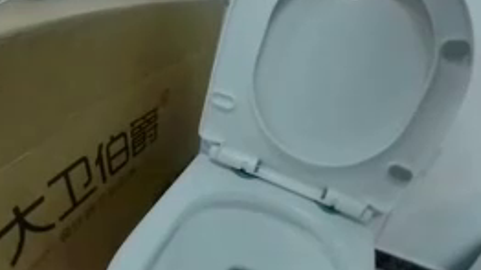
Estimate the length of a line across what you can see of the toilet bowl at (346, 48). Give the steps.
Physical size ≈ 34.9 cm
Edges: (205, 107), (398, 197)
Apparent size = √((398 - 205)² + (197 - 107)²) = 213 px
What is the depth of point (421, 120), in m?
0.358
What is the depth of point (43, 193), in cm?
29.6
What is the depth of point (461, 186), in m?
0.644
